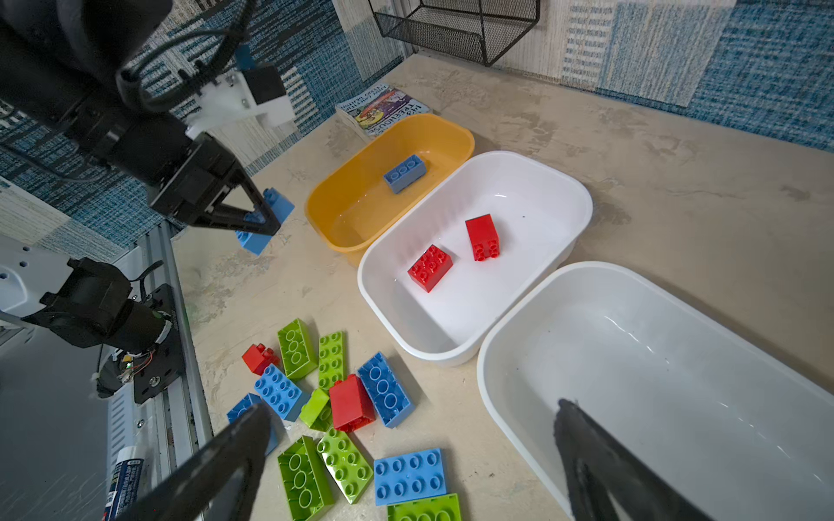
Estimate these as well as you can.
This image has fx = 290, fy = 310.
| the yellow container seen at 352,209 ahead of fingertips along the tool axis | 410 mm |
| forward reach from the gripper tips to the red lego seen at 432,265 | 257 mm |
| distance, fingertips to the white container seen at 540,205 | 335 mm |
| the yellow container seen at 352,209 left or right of hand | Left |
